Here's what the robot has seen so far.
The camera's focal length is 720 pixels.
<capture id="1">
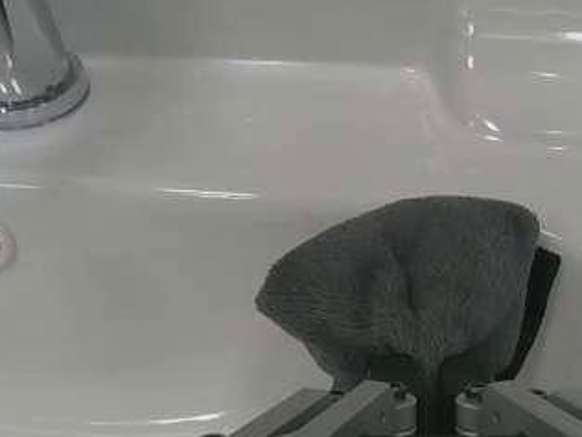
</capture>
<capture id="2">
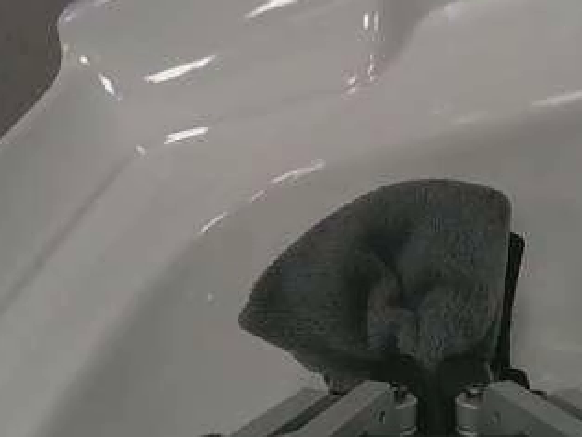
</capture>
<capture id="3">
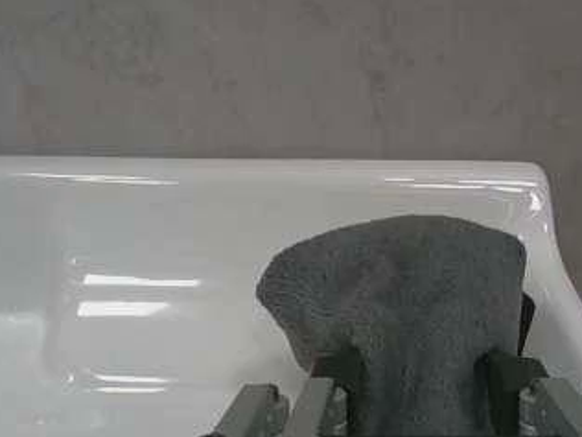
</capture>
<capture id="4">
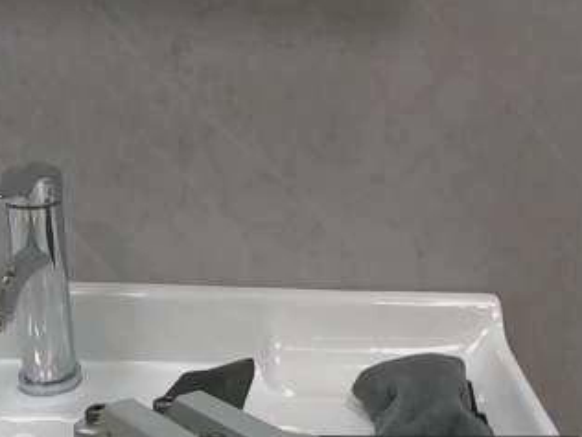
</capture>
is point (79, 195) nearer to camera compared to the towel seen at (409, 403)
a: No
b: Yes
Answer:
a
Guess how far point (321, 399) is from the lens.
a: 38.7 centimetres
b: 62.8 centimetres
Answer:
b
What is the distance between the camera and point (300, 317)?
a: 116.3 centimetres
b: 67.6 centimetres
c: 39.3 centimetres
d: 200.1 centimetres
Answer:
b
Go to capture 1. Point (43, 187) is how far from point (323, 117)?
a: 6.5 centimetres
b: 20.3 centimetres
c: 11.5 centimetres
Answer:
c
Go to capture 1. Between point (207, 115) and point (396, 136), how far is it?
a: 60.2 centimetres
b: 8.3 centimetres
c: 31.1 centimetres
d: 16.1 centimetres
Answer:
b
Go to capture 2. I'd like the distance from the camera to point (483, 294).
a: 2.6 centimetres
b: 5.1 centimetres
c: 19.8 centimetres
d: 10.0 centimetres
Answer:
c
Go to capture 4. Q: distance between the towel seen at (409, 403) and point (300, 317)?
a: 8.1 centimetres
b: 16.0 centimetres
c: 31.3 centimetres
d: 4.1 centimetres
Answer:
b
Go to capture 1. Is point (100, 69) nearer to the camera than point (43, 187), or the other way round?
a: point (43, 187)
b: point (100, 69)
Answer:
a
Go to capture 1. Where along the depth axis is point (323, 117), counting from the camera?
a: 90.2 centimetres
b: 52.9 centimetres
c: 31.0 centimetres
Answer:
c
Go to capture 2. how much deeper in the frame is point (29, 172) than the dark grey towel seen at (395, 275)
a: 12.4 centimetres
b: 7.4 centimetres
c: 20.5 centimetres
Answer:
c
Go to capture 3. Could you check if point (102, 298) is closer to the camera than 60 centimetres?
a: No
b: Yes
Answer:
b
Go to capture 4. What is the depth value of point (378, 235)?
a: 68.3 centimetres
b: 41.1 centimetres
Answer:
a
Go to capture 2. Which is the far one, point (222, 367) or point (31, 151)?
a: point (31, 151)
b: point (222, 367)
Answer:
a
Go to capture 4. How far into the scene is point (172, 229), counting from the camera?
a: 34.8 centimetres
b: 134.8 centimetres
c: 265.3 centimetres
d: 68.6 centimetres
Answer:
d
